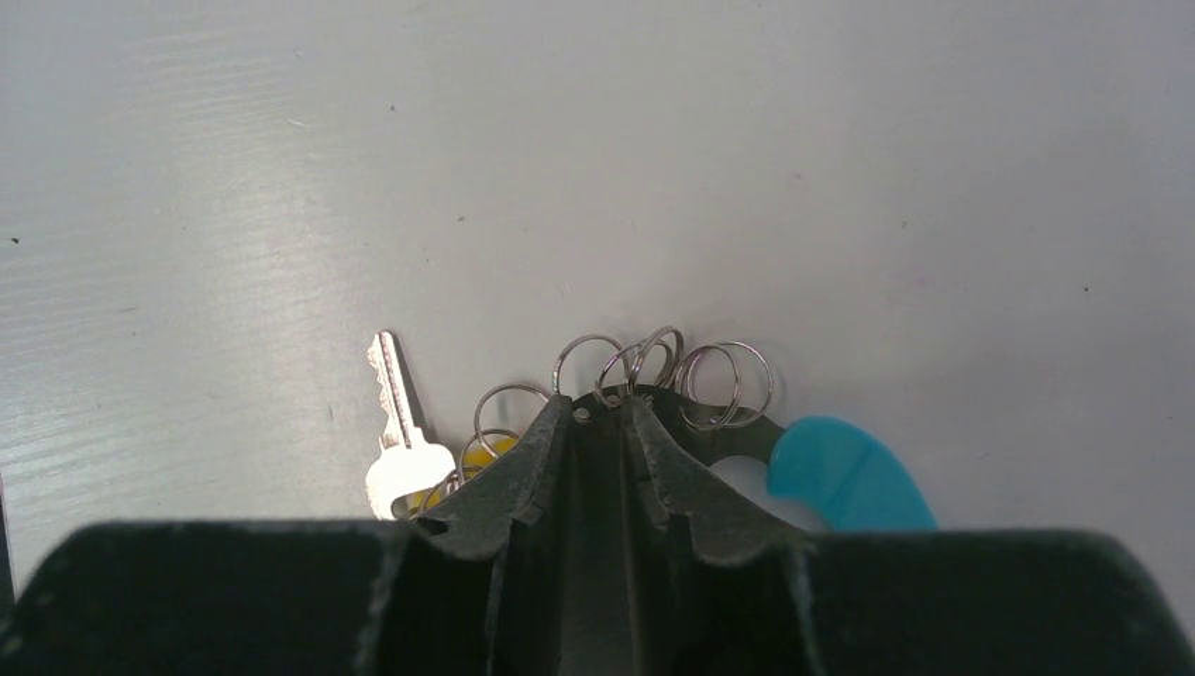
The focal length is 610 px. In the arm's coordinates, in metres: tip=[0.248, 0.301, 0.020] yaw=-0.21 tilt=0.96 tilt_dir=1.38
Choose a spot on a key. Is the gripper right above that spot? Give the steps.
Key: at (412, 465)
Going straight down, the gripper lands at: (596, 406)
Gap right in the picture: about -0.050 m
Gap up in the picture: about -0.016 m
Picture right, in the arm's axes = (cos(yaw), sin(yaw)) = (cos(-0.21), sin(-0.21)) = (0.978, -0.208)
Picture up, in the arm's axes = (-sin(yaw), cos(yaw)) = (0.208, 0.978)
Move = gap right * picture right + gap up * picture up = -0.050 * (0.978, -0.208) + (-0.016) * (0.208, 0.978) = (-0.052, -0.005) m
Target = tip + move = (0.248, 0.301) + (-0.052, -0.005) = (0.196, 0.296) m
Distance to move = sqrt((-0.052)^2 + (-0.005)^2) = 0.052 m
Lined up (within 0.02 m)? 0.052 >= 0.02, so no
